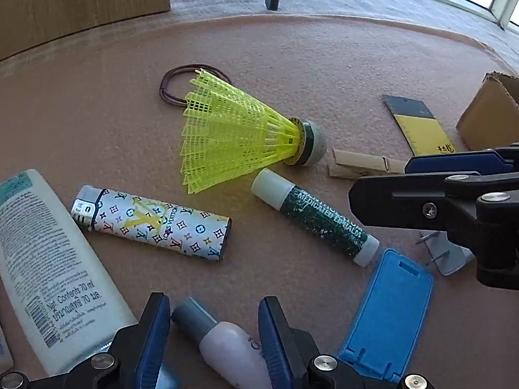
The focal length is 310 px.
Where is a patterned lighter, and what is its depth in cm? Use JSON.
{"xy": [193, 233], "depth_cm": 14.3}
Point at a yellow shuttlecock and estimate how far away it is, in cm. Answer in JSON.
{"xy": [233, 135], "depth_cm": 12.9}
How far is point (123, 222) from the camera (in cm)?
14.5
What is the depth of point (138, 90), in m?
0.208
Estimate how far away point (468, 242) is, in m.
0.064
